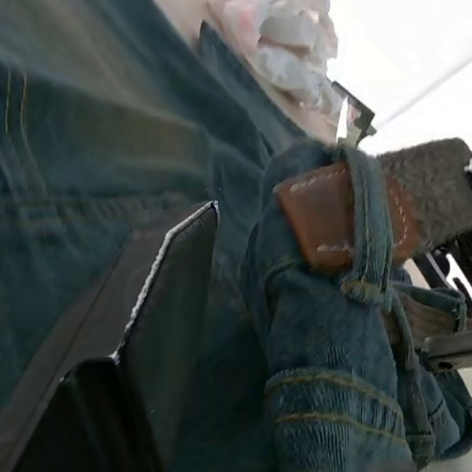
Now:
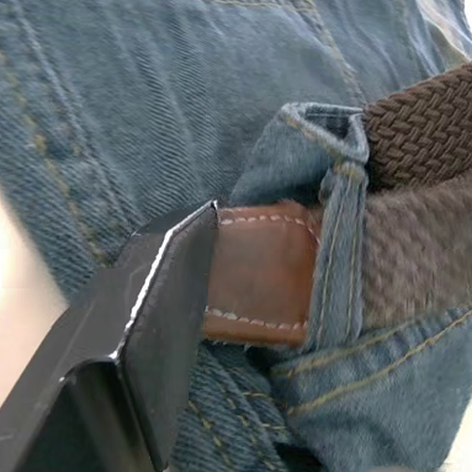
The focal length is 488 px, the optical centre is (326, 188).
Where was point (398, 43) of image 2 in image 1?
hidden
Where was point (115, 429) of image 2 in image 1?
on the gripper
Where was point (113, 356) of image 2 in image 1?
on the gripper
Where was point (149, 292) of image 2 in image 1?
on the gripper
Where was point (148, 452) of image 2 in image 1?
on the gripper
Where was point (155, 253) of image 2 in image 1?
on the gripper
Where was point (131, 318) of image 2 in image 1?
on the gripper
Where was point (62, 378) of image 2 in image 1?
on the gripper
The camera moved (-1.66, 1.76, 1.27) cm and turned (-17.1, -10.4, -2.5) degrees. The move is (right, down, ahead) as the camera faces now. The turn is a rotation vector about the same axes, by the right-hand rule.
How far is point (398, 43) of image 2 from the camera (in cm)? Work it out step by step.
Same point in image 1: hidden, so can't triangulate
Depth ≈ 27.5 cm
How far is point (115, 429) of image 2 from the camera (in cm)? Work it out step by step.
Same point in image 1: it moves with the camera, so can't triangulate
Depth ≈ 6.2 cm
